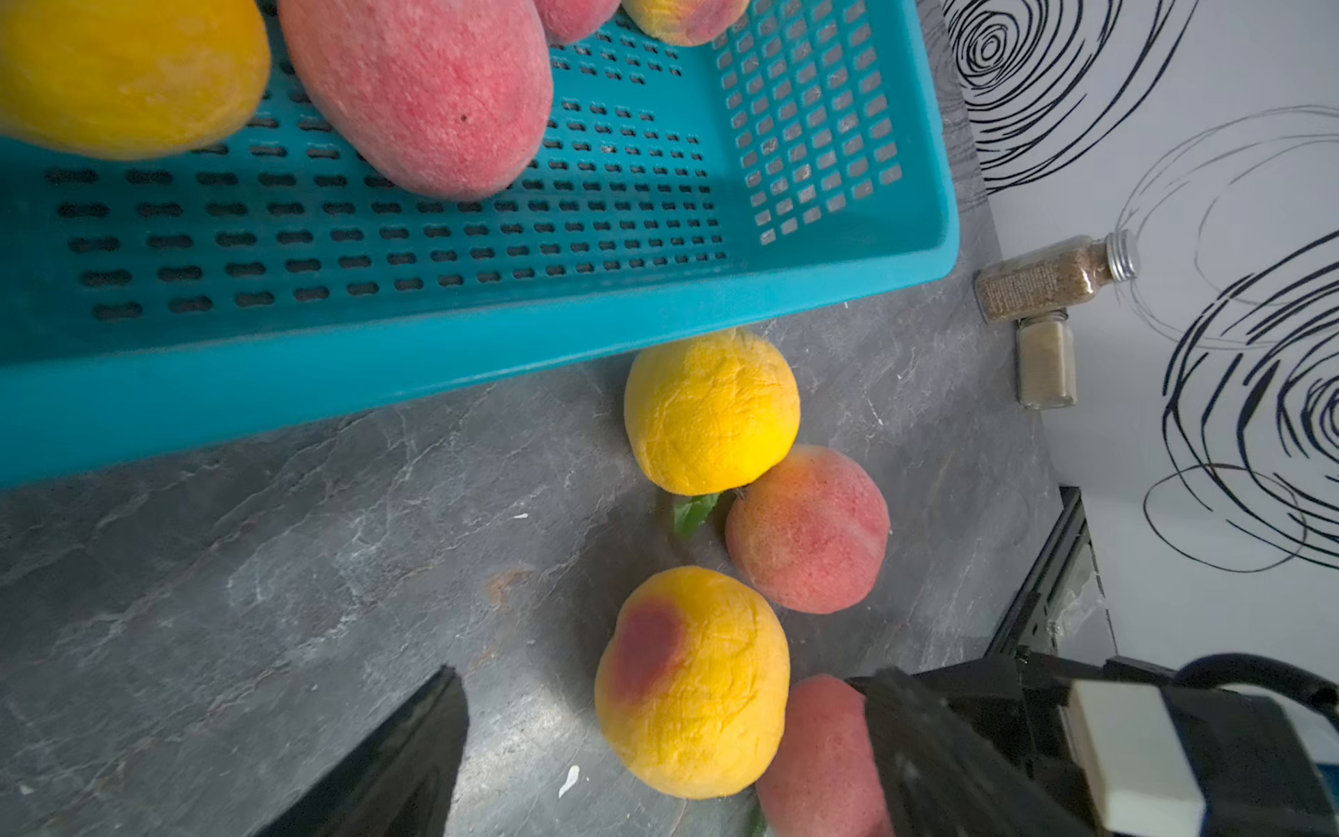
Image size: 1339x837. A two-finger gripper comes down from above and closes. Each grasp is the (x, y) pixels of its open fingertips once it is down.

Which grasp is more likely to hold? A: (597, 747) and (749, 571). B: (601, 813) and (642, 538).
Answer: A

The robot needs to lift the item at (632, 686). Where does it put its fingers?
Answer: [[672, 807], [711, 554]]

